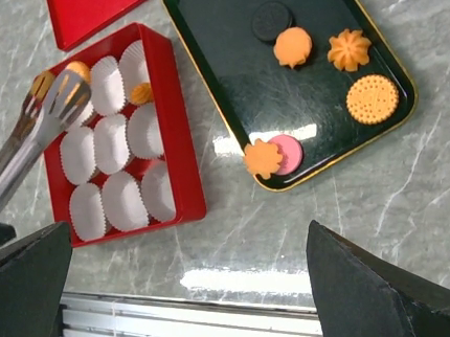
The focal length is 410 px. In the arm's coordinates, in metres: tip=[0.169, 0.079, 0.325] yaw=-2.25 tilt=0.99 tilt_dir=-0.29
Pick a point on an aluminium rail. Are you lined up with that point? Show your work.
Aluminium rail: pixel (203, 320)
Where the gripper would land, going straight down: (352, 202)
Offset right in the picture ≈ -0.175 m
Offset up in the picture ≈ -0.151 m
Picture right, in the arm's axes = (cos(yaw), sin(yaw)) = (cos(-2.25), sin(-2.25)) = (-0.628, -0.778)
Picture up, in the arm's axes = (-sin(yaw), cos(yaw)) = (0.778, -0.628)
Move = offset right * picture right + offset up * picture up = -0.175 * (-0.628, -0.778) + (-0.151) * (0.778, -0.628) = (-0.008, 0.231) m
Target = tip + move = (0.169, 0.079) + (-0.008, 0.231) = (0.161, 0.310) m
Distance to move = sqrt((-0.008)^2 + 0.231^2) = 0.231 m
Lined up (within 0.02 m)? 0.231 >= 0.02, so no
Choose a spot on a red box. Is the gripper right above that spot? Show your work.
Red box: pixel (184, 132)
Where the gripper would land, going straight down: (352, 202)
Offset right in the picture ≈ -0.194 m
Offset up in the picture ≈ 0.083 m
Picture right, in the arm's axes = (cos(yaw), sin(yaw)) = (cos(-2.25), sin(-2.25)) = (-0.628, -0.778)
Picture up, in the arm's axes = (-sin(yaw), cos(yaw)) = (0.778, -0.628)
Move = offset right * picture right + offset up * picture up = -0.194 * (-0.628, -0.778) + 0.083 * (0.778, -0.628) = (0.186, 0.099) m
Target = tip + move = (0.169, 0.079) + (0.186, 0.099) = (0.355, 0.178) m
Distance to move = sqrt(0.186^2 + 0.099^2) = 0.211 m
Lined up (within 0.02 m)? 0.211 >= 0.02, so no
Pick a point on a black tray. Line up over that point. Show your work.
Black tray: pixel (214, 17)
Where the gripper would land, going straight down: (352, 202)
Offset right in the picture ≈ -0.162 m
Offset up in the picture ≈ 0.226 m
Picture right, in the arm's axes = (cos(yaw), sin(yaw)) = (cos(-2.25), sin(-2.25)) = (-0.628, -0.778)
Picture up, in the arm's axes = (-sin(yaw), cos(yaw)) = (0.778, -0.628)
Move = offset right * picture right + offset up * picture up = -0.162 * (-0.628, -0.778) + 0.226 * (0.778, -0.628) = (0.278, -0.016) m
Target = tip + move = (0.169, 0.079) + (0.278, -0.016) = (0.447, 0.063) m
Distance to move = sqrt(0.278^2 + (-0.016)^2) = 0.278 m
Lined up already (within 0.02 m)? 0.278 >= 0.02, so no
